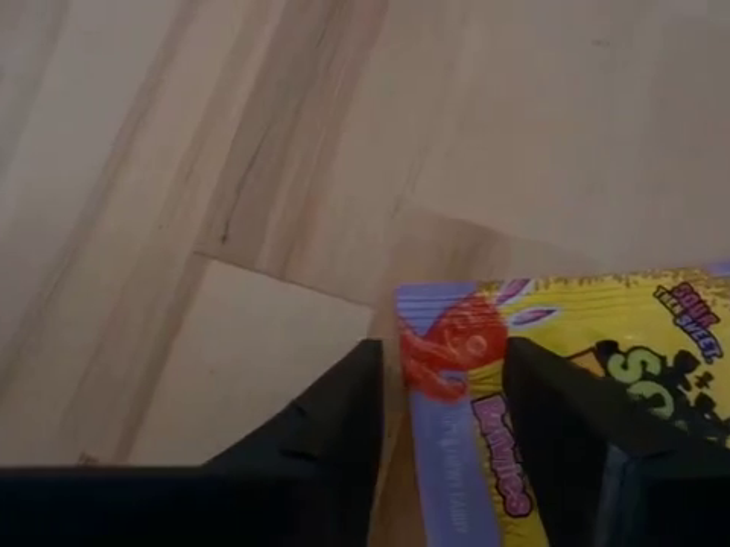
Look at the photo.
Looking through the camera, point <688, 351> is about 3.8 inches away.
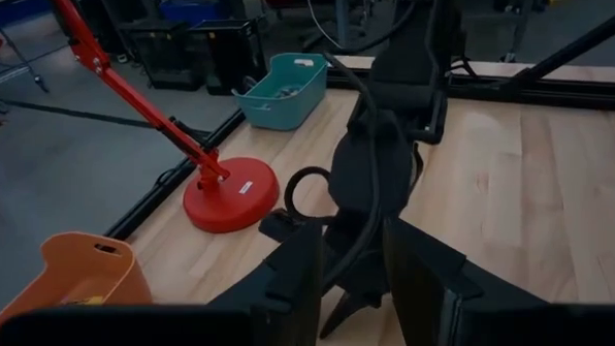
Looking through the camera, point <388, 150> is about 9.3 inches away.
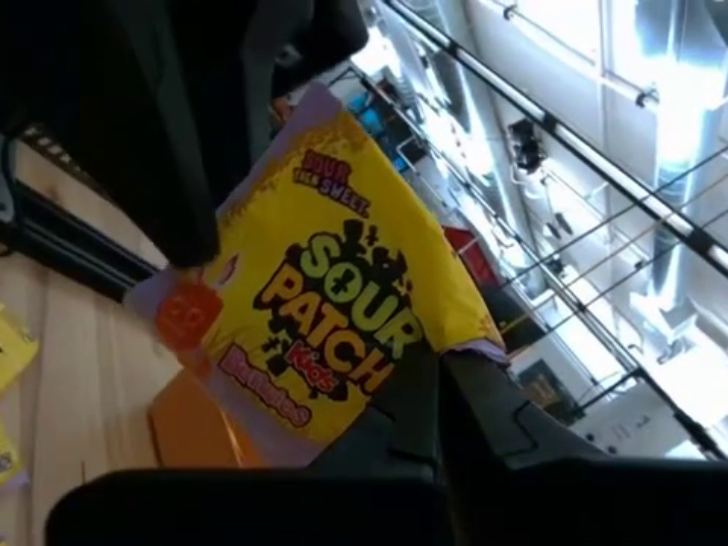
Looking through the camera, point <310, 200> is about 4.4 inches away.
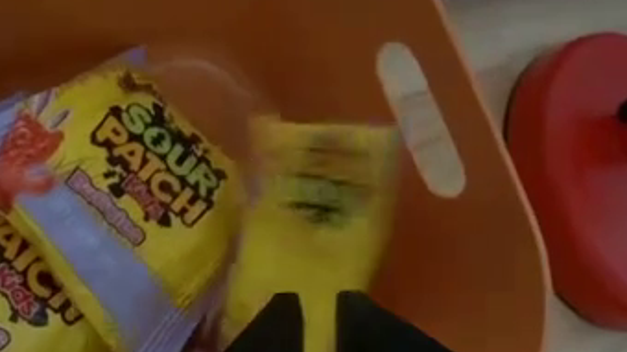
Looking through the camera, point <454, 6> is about 11.6 inches away.
